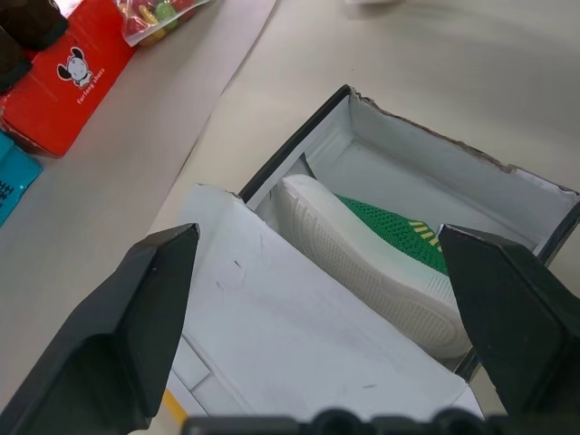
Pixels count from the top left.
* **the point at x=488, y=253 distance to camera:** 0.08 metres.
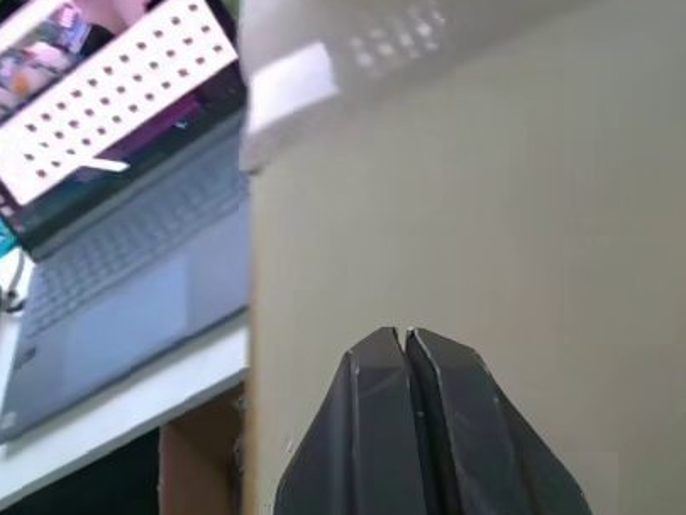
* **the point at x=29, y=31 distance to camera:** 0.59 metres.
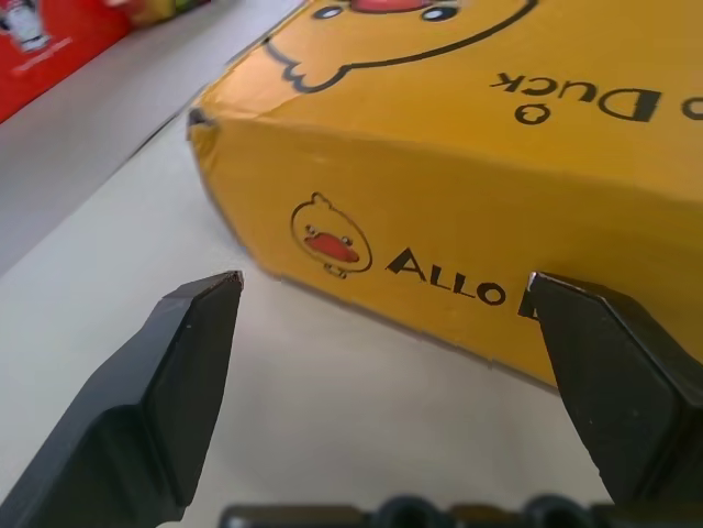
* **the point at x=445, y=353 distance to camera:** 0.14 metres.
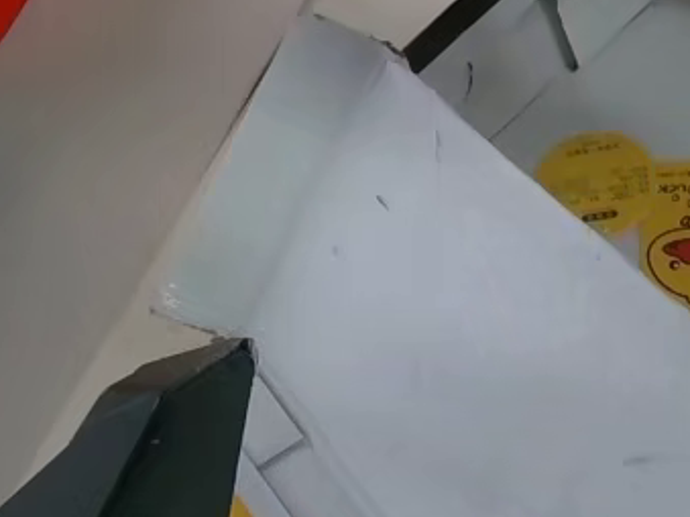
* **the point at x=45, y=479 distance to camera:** 0.07 metres.
